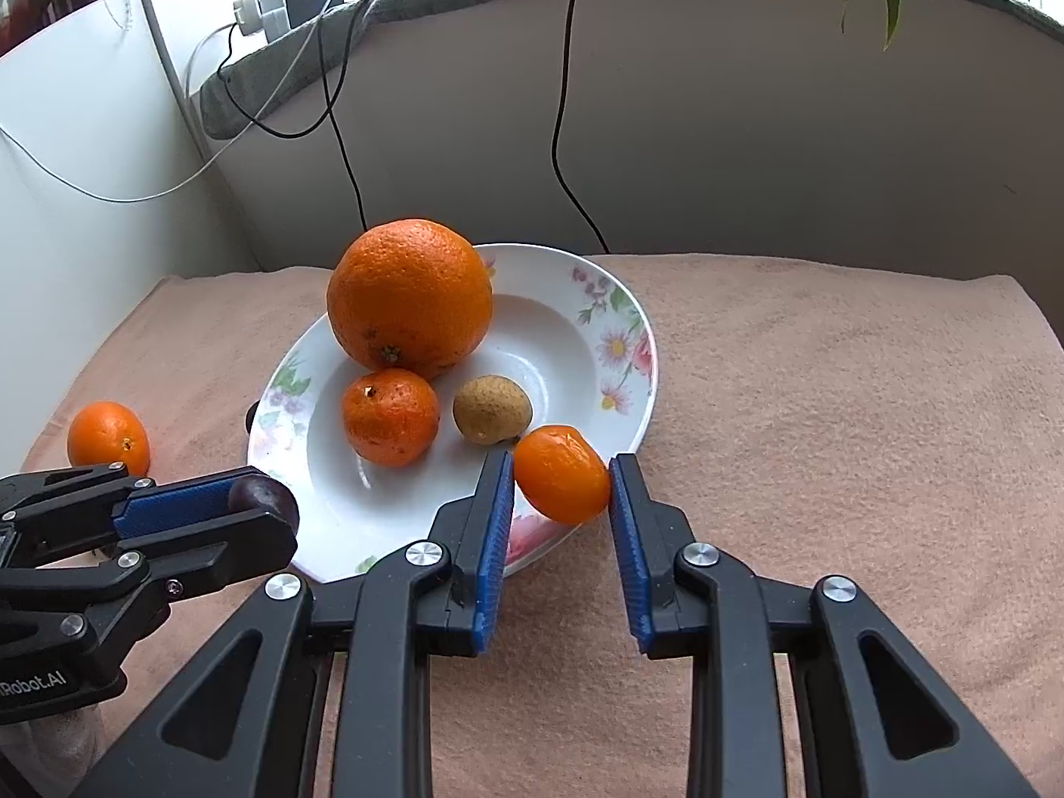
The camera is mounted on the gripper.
Give your best guess for how wide the small kumquat is. Give it in m.
0.022 m, roughly.
The small kumquat or the white floral plate, farther from camera?
The white floral plate sits farther back.
The dark plum and the tan longan: which of them is farther from the lens?
It's the tan longan.
The mandarin is how far from the camera, in m?
Roughly 0.166 m from the viewpoint.
